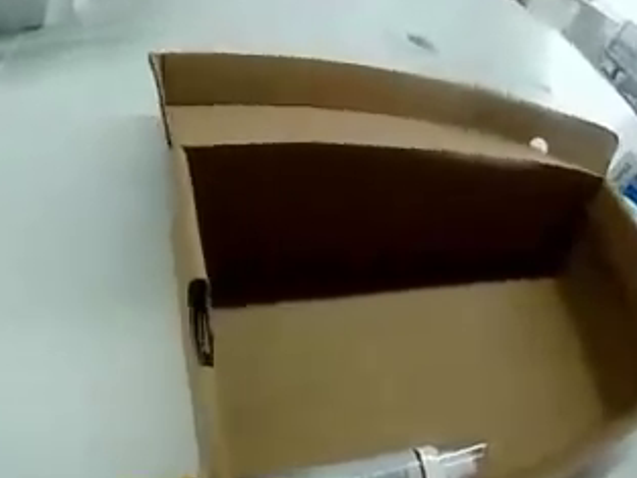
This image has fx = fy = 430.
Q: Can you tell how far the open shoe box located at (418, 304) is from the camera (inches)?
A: 10.0
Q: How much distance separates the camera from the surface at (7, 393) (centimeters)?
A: 15.8
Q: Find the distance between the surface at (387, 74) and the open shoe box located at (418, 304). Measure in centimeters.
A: 19.6
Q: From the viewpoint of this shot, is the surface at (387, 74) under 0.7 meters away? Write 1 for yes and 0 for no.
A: 1
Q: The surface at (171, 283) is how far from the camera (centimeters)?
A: 22.2
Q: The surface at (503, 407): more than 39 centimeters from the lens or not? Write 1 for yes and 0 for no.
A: 0
